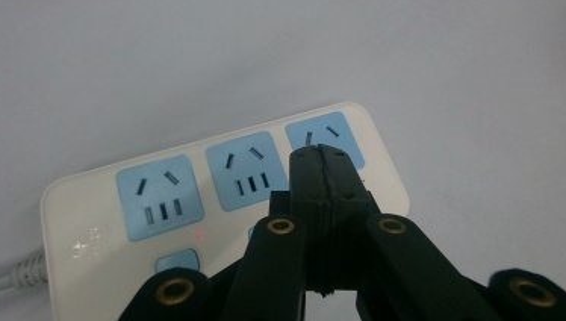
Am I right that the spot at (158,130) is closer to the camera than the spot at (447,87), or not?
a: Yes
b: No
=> a
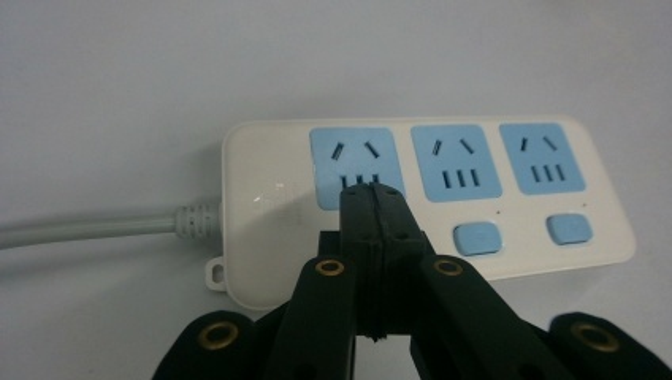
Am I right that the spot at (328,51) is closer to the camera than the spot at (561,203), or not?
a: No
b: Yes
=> a
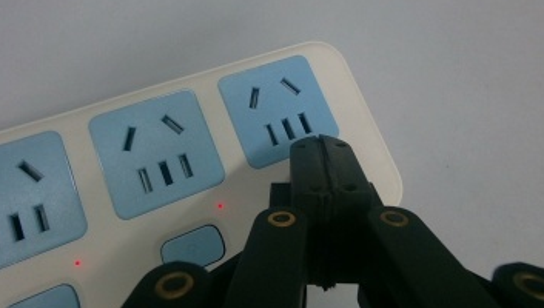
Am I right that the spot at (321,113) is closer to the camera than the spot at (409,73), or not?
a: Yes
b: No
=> a
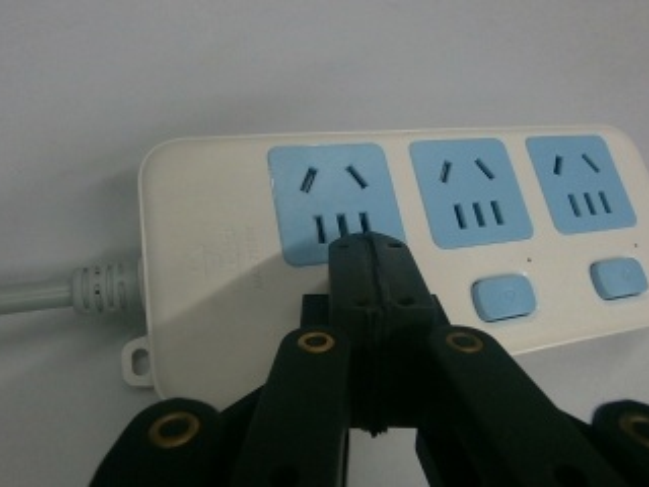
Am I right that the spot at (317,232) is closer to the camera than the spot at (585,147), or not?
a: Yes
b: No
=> a
